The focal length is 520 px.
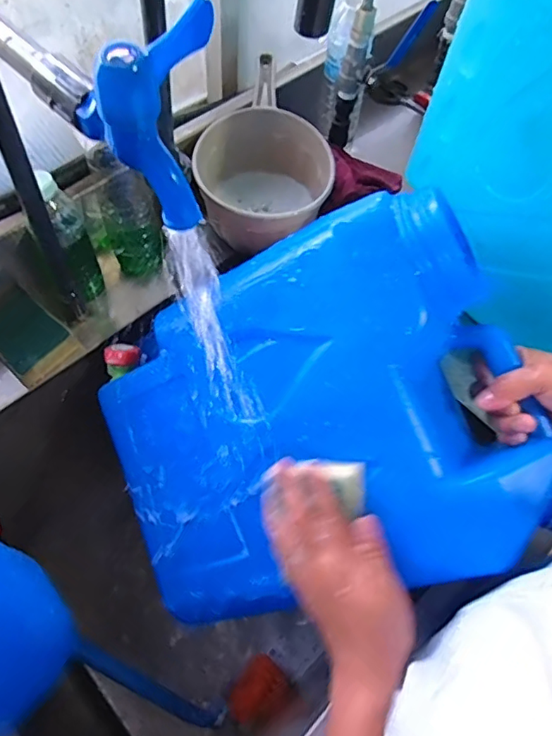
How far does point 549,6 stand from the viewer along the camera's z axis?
0.382 meters

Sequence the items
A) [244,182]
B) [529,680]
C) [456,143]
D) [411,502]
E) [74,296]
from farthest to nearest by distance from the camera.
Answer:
[244,182]
[74,296]
[456,143]
[411,502]
[529,680]

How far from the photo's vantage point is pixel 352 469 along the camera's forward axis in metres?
0.424

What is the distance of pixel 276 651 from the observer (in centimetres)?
77.4

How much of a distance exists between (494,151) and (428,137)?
0.084 meters

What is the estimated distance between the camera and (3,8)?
51.9cm

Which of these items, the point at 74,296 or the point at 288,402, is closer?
the point at 288,402

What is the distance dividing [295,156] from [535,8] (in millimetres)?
342

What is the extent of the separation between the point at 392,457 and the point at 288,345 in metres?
0.124

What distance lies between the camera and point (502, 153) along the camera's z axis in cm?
47.4

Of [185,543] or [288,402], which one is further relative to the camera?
[185,543]

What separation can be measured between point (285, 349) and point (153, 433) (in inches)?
6.84

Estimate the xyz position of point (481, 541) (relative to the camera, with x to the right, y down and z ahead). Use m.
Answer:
(0.154, 0.130, 0.412)

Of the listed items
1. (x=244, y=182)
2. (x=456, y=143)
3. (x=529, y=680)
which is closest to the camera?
(x=529, y=680)

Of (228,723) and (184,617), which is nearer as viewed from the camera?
(184,617)

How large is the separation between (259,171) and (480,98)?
0.337m

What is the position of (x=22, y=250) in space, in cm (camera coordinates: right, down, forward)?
(-28.6, -13.3, 57.2)

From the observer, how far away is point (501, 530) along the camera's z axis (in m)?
0.411

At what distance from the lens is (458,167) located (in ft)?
1.702

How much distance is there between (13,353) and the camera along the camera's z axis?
1.821ft

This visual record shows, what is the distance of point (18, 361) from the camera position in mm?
551

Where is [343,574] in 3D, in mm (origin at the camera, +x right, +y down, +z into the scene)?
(50, 154, 402)

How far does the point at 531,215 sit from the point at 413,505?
283mm
